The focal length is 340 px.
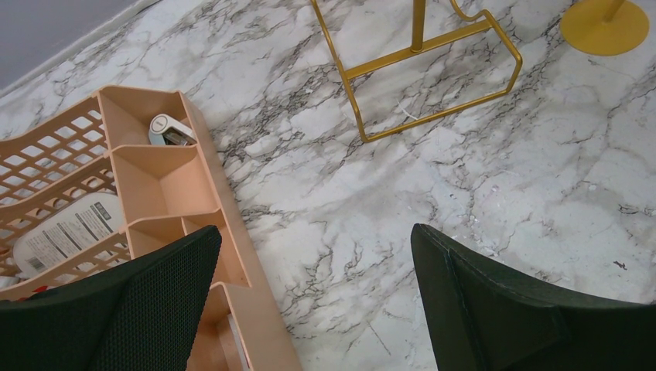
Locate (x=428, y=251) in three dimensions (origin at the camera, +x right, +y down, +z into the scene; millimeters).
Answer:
(37, 23, 126)

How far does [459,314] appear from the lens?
9.6 centimetres

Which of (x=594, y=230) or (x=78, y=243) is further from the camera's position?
(x=78, y=243)

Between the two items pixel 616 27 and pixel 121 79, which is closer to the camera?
pixel 616 27

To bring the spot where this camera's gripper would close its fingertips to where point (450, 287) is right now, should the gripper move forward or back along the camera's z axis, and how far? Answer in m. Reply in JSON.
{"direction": "back", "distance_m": 0.046}

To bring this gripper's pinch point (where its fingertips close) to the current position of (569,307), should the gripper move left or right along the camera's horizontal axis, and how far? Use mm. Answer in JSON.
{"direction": "right", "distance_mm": 47}

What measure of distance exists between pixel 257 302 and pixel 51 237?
0.228 metres

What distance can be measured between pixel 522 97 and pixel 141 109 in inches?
15.82

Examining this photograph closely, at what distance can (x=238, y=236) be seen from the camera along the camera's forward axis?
0.304 m

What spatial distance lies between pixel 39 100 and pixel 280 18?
15.03 inches

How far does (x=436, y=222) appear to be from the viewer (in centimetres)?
30.0

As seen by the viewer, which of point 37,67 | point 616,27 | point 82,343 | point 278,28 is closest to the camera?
point 82,343

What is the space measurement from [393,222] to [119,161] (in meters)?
0.254

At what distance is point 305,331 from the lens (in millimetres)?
291

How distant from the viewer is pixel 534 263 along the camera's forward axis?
0.887 ft

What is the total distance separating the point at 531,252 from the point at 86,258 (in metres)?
0.368

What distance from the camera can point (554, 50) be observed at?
0.335 metres

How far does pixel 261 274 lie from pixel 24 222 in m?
0.244

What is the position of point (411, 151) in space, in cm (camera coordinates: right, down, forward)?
(7.9, -3.7, 33.0)

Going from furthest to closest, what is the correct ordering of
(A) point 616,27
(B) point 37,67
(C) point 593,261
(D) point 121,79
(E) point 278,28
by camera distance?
(B) point 37,67 → (D) point 121,79 → (E) point 278,28 → (A) point 616,27 → (C) point 593,261

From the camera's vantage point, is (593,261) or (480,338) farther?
(593,261)

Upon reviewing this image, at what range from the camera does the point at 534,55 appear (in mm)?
337

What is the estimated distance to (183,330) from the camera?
0.365 feet

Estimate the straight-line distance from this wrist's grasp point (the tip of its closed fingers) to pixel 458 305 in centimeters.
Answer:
7.0

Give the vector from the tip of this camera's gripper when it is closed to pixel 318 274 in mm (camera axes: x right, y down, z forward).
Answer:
(-4, 59, 157)

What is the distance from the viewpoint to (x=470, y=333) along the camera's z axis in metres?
0.090

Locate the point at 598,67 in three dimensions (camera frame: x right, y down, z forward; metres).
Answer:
(0.257, -0.117, 0.318)
